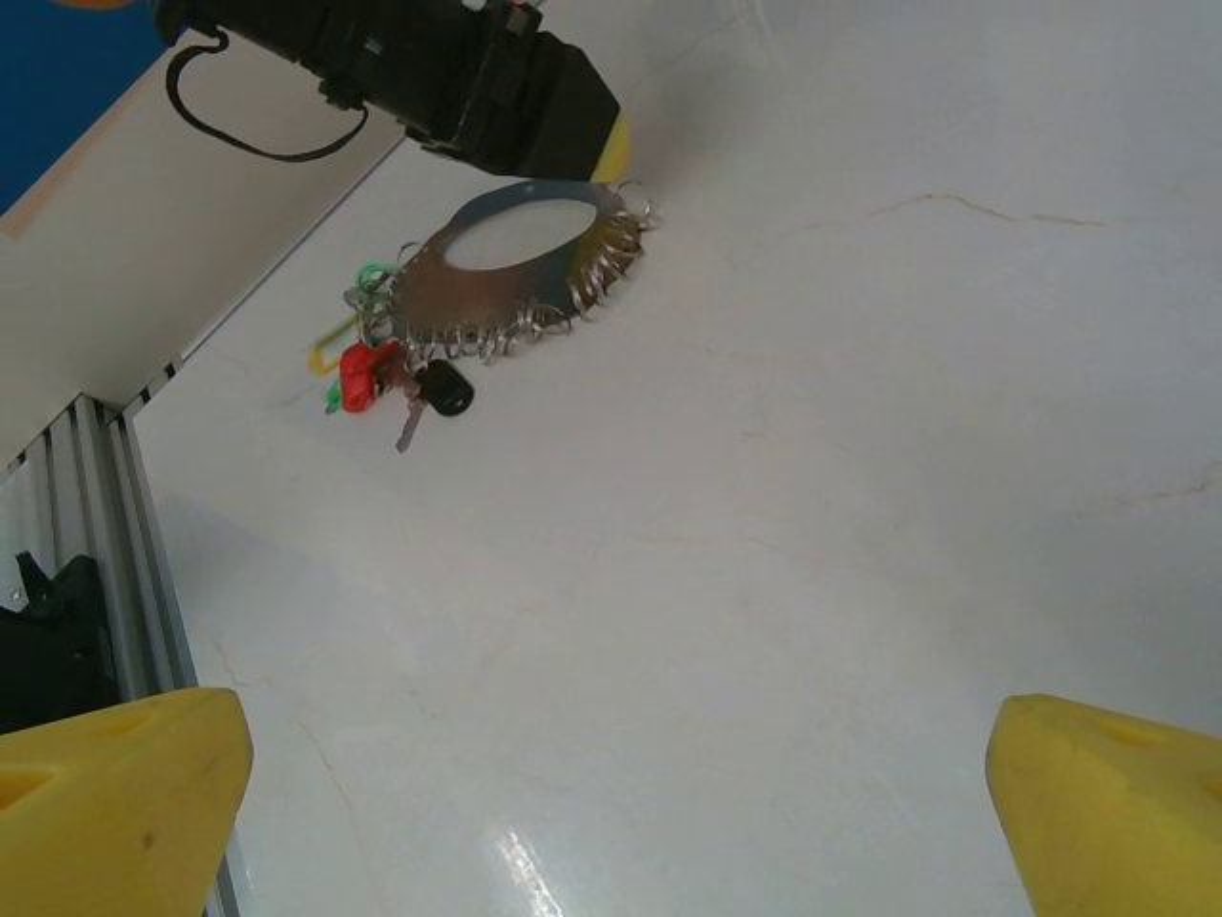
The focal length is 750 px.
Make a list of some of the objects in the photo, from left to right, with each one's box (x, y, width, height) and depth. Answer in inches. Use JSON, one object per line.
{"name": "red key fob", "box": [340, 342, 61, 71], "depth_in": 17.2}
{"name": "black car key", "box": [414, 359, 61, 57], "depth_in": 15.8}

